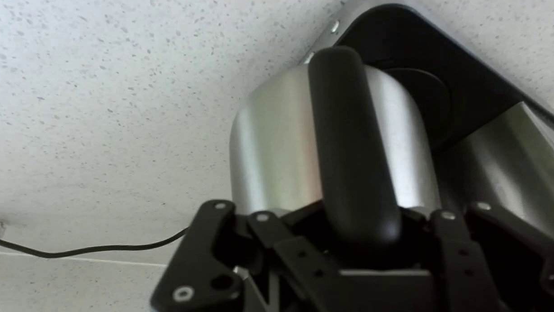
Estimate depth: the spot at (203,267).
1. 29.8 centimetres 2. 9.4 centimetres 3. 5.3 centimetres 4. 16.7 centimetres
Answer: 2.
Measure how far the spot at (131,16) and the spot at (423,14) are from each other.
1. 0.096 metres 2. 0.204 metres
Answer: 2.
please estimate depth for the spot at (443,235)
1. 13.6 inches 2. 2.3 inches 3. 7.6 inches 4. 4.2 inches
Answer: 4.
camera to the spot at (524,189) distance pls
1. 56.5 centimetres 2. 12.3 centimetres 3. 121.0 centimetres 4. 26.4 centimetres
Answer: 4.
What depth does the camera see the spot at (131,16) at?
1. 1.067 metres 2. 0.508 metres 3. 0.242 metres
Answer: 3.
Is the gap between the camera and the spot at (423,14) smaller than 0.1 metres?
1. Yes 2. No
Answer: 2.
